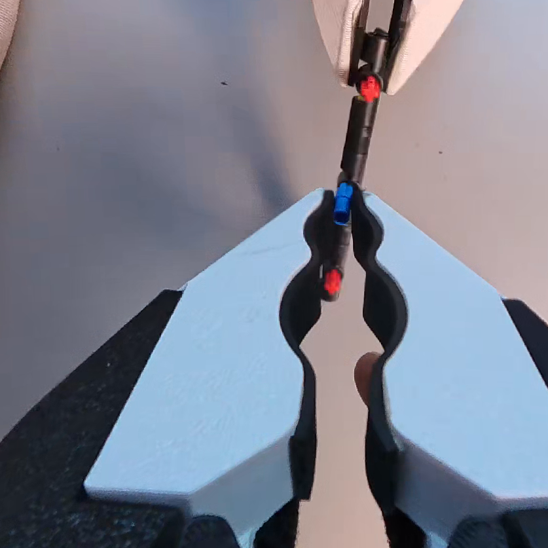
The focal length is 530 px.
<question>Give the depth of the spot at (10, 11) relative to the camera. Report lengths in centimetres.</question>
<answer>20.3cm</answer>
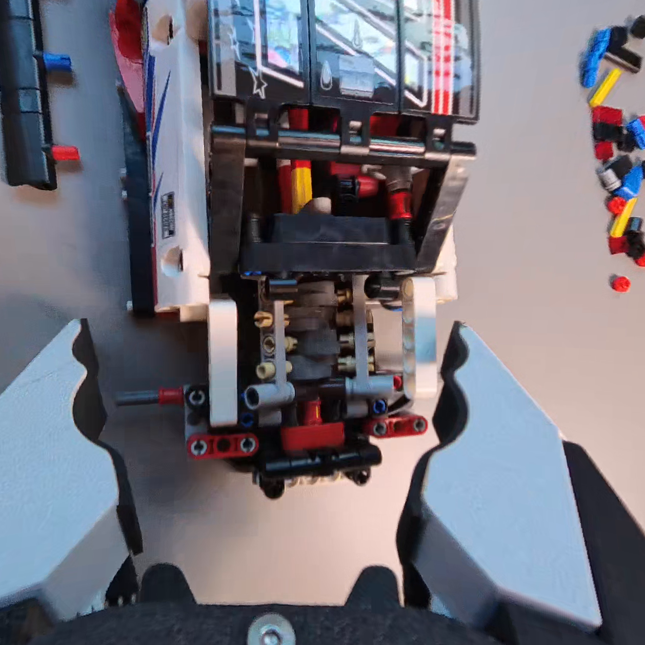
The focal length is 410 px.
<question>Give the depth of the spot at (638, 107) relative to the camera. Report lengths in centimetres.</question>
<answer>24.7cm</answer>
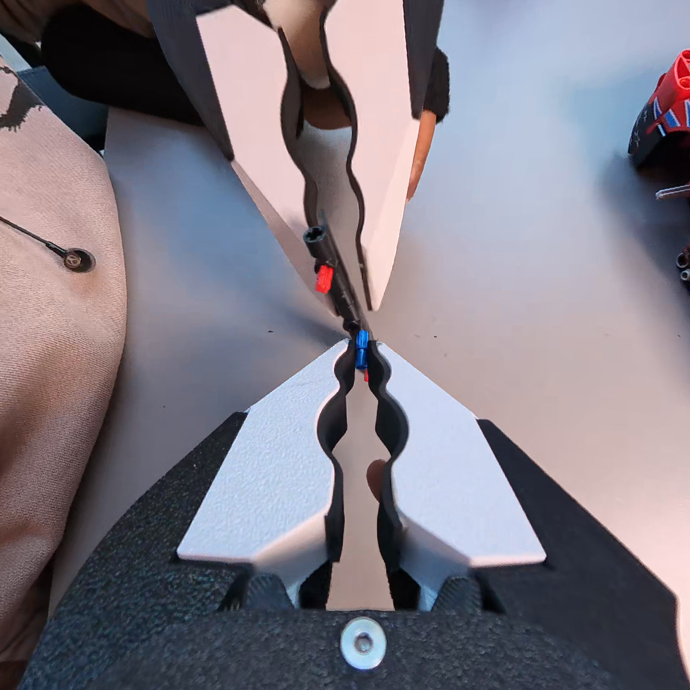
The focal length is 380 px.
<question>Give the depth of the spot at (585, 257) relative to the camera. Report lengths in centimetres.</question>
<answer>20.0cm</answer>
